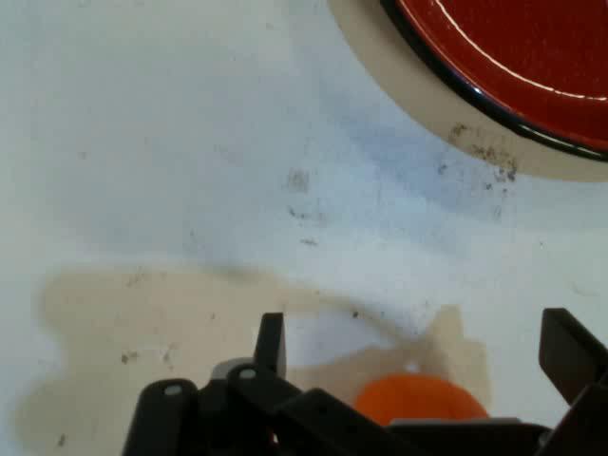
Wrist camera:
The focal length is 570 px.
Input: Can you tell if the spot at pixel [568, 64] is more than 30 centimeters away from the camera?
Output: no
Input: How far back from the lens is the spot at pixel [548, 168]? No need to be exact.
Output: 25 centimeters
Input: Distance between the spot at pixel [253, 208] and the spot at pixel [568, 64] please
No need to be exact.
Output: 15 centimeters
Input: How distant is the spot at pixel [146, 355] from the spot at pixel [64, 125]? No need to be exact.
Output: 10 centimeters
